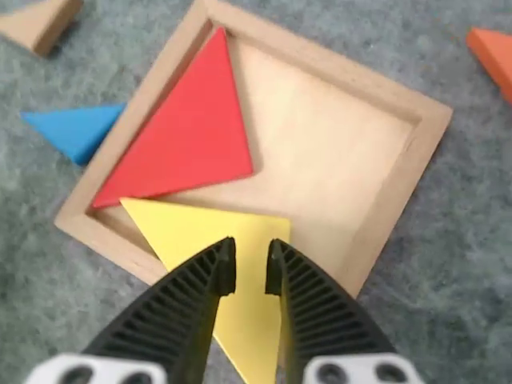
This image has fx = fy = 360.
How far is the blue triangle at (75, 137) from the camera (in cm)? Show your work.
Physical size: about 2.5 cm
Edges: (73, 109), (78, 164)
Size in the image = sqrt((78 - 73)^2 + (164 - 109)^2) = 55 px
Depth = focal length * physical size / size in the image = 360 * 2.5 / 55 = 16.4 cm
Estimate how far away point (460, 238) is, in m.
0.147
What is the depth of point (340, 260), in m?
0.147
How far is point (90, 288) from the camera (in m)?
0.153
